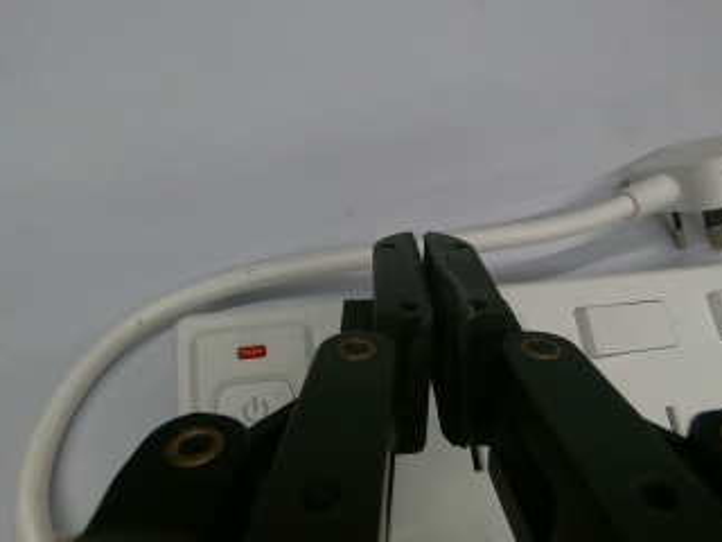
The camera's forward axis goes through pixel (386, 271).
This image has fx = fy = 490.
(1) I need the 3D location of the button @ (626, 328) in the camera's coordinate frame (x right, y down, z forward). What is it in centimeters?
Solution: 6.7, 1.6, 13.6
